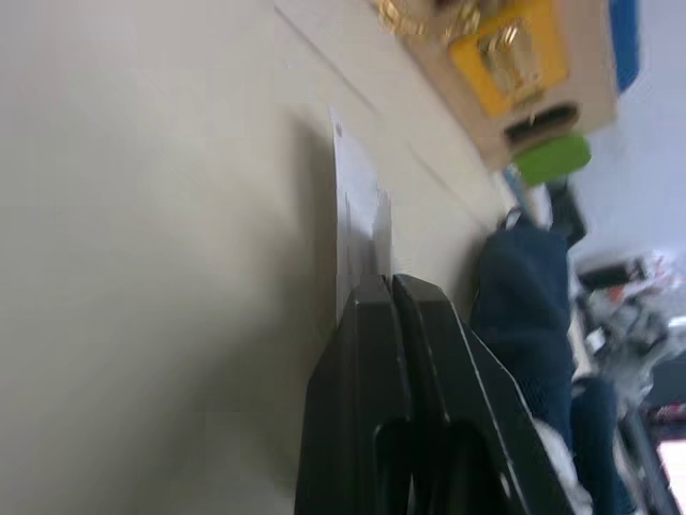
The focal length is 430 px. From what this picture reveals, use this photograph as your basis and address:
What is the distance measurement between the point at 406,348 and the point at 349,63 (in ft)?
0.469

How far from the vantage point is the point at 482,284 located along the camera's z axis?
0.709 ft

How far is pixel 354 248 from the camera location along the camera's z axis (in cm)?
11.4

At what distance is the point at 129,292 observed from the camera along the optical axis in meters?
0.070

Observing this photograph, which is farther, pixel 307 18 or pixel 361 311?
pixel 307 18

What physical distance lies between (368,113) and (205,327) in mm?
131

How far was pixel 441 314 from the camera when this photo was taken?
7.2 centimetres

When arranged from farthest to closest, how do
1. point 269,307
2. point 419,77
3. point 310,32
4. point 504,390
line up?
1. point 419,77
2. point 310,32
3. point 269,307
4. point 504,390

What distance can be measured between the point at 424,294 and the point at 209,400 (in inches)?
1.68

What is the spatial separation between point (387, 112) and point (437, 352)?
0.528 ft

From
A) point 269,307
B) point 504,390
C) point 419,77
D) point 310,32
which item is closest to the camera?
point 504,390

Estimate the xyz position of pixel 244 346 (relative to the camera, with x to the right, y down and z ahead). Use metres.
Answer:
(-0.019, 0.017, 0.084)

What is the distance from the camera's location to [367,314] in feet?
0.234

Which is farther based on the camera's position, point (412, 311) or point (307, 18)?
point (307, 18)

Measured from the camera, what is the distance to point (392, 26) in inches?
9.47

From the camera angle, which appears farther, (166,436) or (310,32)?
(310,32)

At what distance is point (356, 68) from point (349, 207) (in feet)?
0.299

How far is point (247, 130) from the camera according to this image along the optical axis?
10.6 cm

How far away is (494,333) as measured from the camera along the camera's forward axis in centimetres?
19.4

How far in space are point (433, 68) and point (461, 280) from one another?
0.478ft

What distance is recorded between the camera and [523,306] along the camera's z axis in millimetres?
192

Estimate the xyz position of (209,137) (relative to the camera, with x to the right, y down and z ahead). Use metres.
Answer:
(-0.030, -0.028, 0.095)

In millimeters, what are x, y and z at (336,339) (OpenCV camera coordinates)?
(-1, 13, 71)
